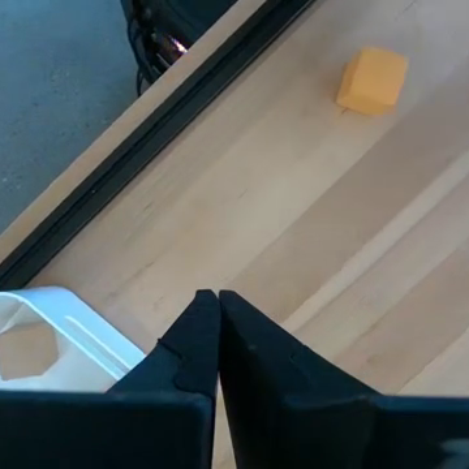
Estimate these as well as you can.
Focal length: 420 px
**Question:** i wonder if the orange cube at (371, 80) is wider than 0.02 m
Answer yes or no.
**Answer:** yes

